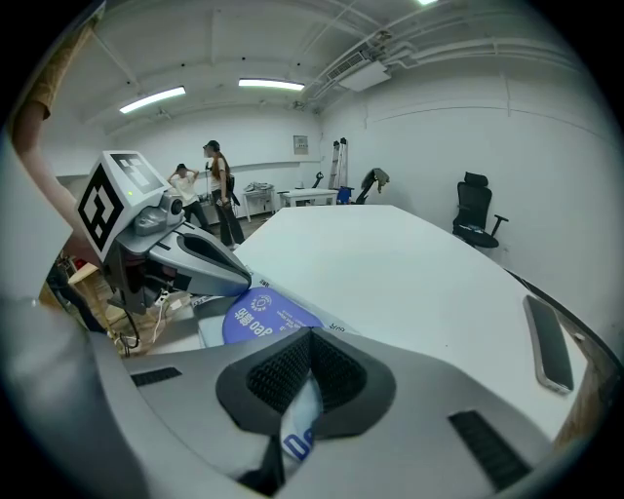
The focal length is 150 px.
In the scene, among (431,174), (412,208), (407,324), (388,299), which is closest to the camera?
(407,324)

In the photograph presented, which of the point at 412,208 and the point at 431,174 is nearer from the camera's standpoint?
the point at 431,174

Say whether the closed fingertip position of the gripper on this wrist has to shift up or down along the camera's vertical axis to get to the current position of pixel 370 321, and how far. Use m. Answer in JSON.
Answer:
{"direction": "down", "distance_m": 0.023}

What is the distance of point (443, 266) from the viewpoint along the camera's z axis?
0.721ft

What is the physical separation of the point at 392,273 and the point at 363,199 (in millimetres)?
2576

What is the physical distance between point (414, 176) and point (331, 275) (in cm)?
285.8

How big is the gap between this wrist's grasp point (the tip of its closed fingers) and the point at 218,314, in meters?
0.10

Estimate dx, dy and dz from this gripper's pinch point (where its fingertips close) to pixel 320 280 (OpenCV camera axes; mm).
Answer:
(20, -12, 108)

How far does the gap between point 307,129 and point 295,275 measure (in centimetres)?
486.9

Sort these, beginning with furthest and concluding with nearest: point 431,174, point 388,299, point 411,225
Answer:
point 431,174
point 411,225
point 388,299

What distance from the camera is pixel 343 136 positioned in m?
3.09

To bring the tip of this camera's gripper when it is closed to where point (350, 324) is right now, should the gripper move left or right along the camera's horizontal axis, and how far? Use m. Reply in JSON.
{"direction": "right", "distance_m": 0.049}

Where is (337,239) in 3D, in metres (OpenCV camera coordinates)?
(0.063, -0.032, 0.347)

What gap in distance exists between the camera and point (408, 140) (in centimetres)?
188.4

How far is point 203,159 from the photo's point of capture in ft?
8.92

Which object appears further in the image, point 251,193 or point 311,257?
point 251,193

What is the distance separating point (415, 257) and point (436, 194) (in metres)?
2.54

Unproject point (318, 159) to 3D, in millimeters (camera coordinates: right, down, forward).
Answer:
(206, -2861, 4022)

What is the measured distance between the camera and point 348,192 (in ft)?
7.88

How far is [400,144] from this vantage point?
2.04m

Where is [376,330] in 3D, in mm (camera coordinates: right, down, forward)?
(68, 82, 134)

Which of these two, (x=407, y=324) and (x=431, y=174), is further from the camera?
(x=431, y=174)

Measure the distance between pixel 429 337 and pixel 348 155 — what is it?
4042 mm

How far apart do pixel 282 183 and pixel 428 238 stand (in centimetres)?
423.4

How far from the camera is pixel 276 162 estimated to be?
3564mm

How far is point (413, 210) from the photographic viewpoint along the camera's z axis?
225.2 cm

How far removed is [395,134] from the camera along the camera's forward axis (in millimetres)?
2028
